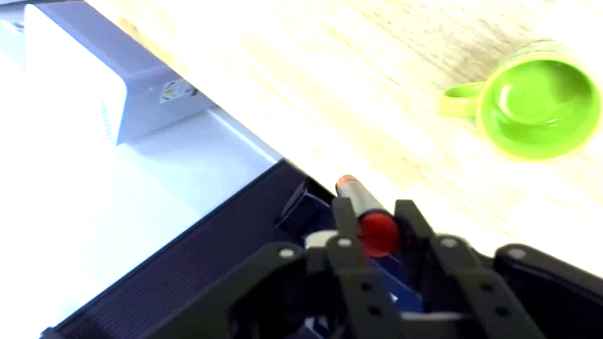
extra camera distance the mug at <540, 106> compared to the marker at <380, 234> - 23.1 centimeters
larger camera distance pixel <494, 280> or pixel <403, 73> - pixel <403, 73>
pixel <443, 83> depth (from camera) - 42.6 centimeters
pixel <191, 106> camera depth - 127.4 centimeters
